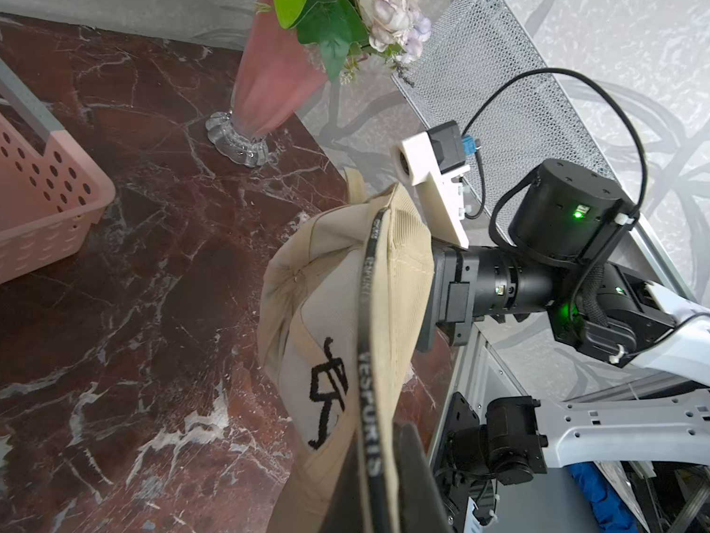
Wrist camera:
Question: Could you estimate how far point (642, 244) is from the camera (cm)?
Answer: 50.5 centimeters from the camera.

Question: I need the actual distance from point (89, 239) to point (626, 26), not the on-screen one. I need it in cm.
Answer: 74.0 centimeters

Question: Determine the additional camera distance of point (89, 239) over point (441, 514). I need it in cm.
Answer: Close to 26.2 centimeters.

